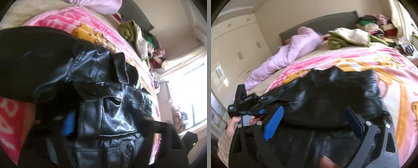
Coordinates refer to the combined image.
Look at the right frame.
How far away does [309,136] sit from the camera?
0.579ft

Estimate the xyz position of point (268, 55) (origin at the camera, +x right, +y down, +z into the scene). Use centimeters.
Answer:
(-160.3, -102.0, 232.0)

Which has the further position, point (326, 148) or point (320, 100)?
point (320, 100)

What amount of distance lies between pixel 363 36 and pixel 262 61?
265.1 centimetres

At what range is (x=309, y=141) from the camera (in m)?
0.16

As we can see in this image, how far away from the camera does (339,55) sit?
0.54m

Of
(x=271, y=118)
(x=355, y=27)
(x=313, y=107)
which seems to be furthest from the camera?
(x=355, y=27)

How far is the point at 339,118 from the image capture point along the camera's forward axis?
182 mm

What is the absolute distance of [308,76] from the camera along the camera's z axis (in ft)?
1.25

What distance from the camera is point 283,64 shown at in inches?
30.90

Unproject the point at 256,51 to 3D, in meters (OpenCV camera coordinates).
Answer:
(-1.790, -1.043, 1.830)

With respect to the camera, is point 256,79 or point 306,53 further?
point 306,53

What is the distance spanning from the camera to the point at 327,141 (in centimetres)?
15.3

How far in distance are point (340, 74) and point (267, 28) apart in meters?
2.88

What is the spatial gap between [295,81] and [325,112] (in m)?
0.24

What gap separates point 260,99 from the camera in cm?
20.7

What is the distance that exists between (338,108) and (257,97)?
0.789 feet
